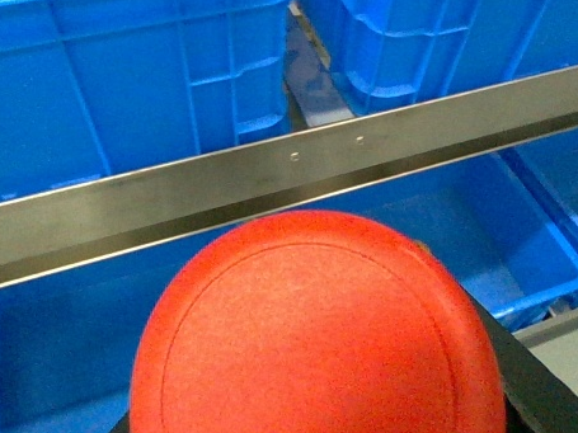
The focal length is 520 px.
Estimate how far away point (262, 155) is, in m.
0.388
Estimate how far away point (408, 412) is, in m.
0.061
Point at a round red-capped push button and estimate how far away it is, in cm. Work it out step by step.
Location: (315, 346)
Edge pixels: (142, 335), (487, 335)
Span in pixels = 487 - 142 = 345 px
Real span ≈ 4.4 cm
Distance = focal length × real span / span in pixels = 520 × 4.4 / 345 = 6.6 cm
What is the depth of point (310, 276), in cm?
6.6
